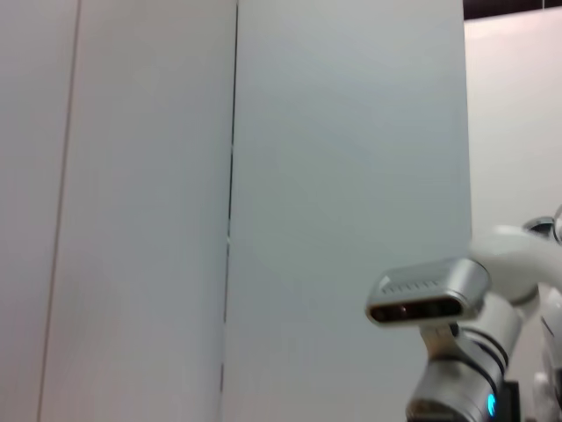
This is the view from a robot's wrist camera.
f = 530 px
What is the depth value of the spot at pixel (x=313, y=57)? 93.5 cm
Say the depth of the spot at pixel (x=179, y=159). 78.1 cm
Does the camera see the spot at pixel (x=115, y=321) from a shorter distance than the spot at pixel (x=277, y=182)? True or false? true
